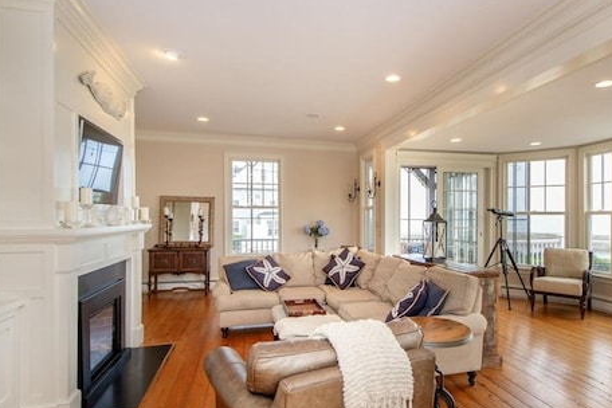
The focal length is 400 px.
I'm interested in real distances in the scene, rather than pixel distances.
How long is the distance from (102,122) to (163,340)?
231 cm

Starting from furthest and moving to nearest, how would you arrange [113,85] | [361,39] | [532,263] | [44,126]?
[532,263] → [113,85] → [361,39] → [44,126]

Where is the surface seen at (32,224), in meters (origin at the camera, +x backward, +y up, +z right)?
(-2.53, -0.11, -1.57)

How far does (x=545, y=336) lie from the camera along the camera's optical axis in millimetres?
4314

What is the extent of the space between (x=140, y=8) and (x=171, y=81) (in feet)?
4.96

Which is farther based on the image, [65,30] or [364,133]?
[364,133]

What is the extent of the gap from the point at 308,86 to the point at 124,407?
10.4 ft

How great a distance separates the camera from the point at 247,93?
454 centimetres

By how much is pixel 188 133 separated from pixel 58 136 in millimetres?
4531

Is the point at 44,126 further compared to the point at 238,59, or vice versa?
the point at 238,59

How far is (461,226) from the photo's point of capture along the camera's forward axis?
278 inches

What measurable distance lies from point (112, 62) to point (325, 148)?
4.60 metres

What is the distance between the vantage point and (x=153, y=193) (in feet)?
23.6

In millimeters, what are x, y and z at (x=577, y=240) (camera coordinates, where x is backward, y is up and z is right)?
(-5948, -586, 4308)

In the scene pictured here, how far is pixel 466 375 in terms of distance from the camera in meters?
3.31

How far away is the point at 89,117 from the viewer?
3.13 meters

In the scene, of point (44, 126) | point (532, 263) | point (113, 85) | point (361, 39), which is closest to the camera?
point (44, 126)

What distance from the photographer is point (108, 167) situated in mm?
3462

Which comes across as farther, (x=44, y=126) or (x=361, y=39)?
(x=361, y=39)

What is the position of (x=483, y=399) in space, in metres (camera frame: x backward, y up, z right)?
(-2.86, -1.41, 1.30)

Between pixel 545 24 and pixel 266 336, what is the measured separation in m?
3.88

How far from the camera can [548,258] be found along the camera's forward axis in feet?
19.0

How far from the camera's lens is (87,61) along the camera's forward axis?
10.1ft
